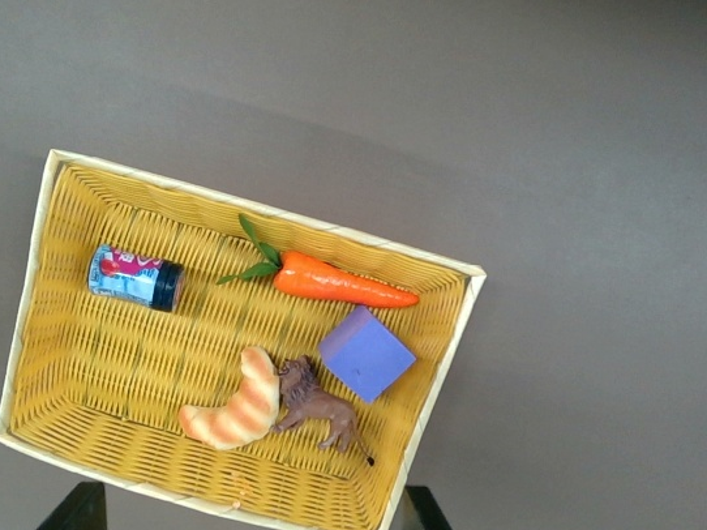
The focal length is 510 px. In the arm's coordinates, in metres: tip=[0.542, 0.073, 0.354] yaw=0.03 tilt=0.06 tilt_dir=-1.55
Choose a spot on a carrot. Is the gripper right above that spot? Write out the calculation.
Carrot: at (305, 277)
Going straight down, the gripper lands at: (278, 310)
Offset right in the image ≈ 0.026 m
Offset up in the image ≈ 0.036 m
Image right, in the arm's axes = (cos(yaw), sin(yaw)) = (cos(0.03), sin(0.03)) = (1.000, 0.030)
Image up, in the arm's axes = (-sin(yaw), cos(yaw)) = (-0.030, 1.000)
Move = offset right × image right + offset up × image up = 0.026 × (1.000, 0.030) + 0.036 × (-0.030, 1.000) = (0.025, 0.037) m
Goal = tip + move = (0.542, 0.073) + (0.025, 0.037) = (0.567, 0.110) m
Length of the move = √(0.025² + 0.037²) = 0.045 m
Lined up (within 0.02 m)? 0.045 ≥ 0.02, so no
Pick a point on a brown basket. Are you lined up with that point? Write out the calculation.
Brown basket: at (102, 375)
Going straight down, the gripper lands at: (278, 310)
Offset right in the image ≈ -0.184 m
Offset up in the image ≈ -0.066 m
Image right, in the arm's axes = (cos(yaw), sin(yaw)) = (cos(0.03), sin(0.03)) = (1.000, 0.030)
Image up, in the arm's axes = (-sin(yaw), cos(yaw)) = (-0.030, 1.000)
Move = offset right × image right + offset up × image up = -0.184 × (1.000, 0.030) + (-0.066) × (-0.030, 1.000) = (-0.182, -0.072) m
Goal = tip + move = (0.542, 0.073) + (-0.182, -0.072) = (0.360, 0.001) m
Length of the move = √((-0.182)² + (-0.072)²) = 0.196 m
Lined up (within 0.02 m)? 0.196 ≥ 0.02, so no
